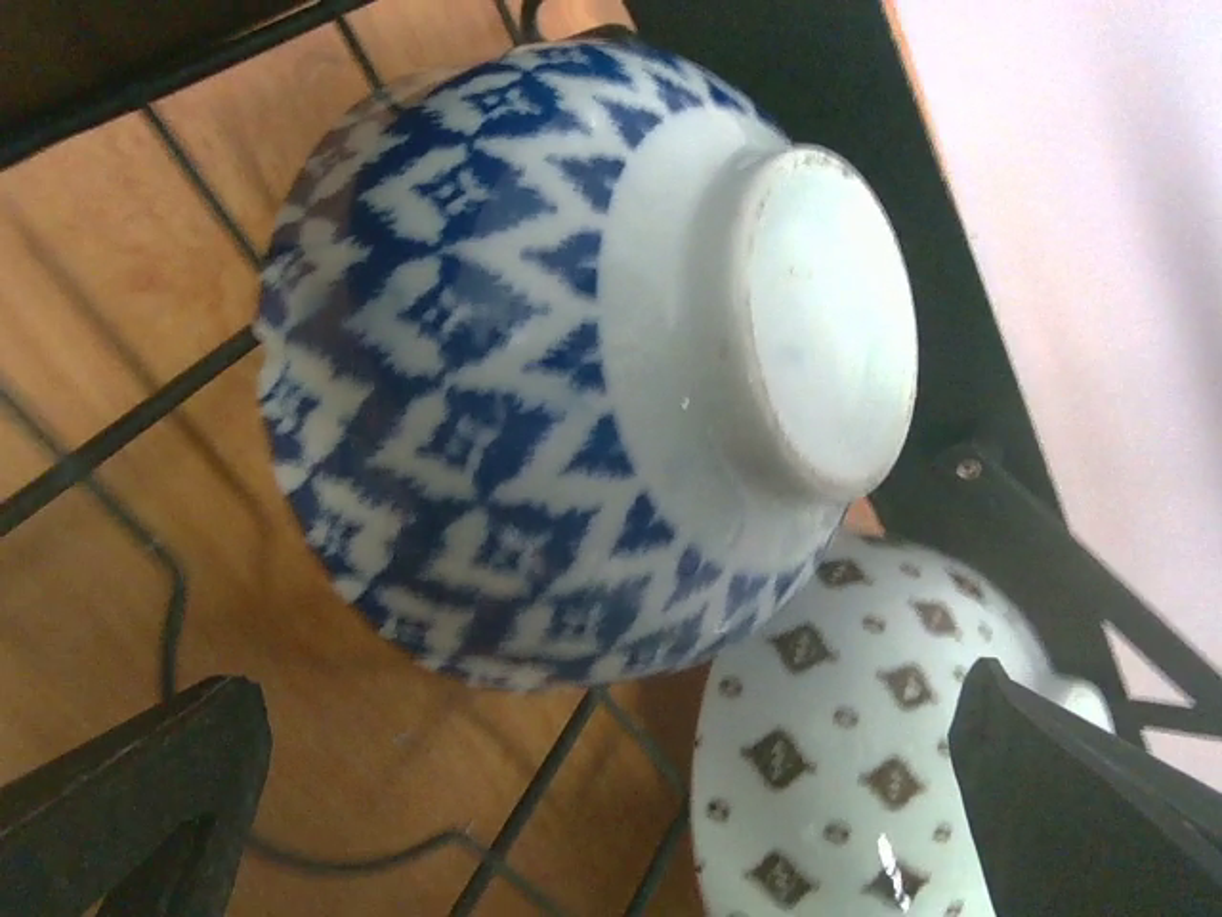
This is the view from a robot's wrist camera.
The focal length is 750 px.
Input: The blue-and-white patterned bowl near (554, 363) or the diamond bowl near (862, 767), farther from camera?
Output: The diamond bowl.
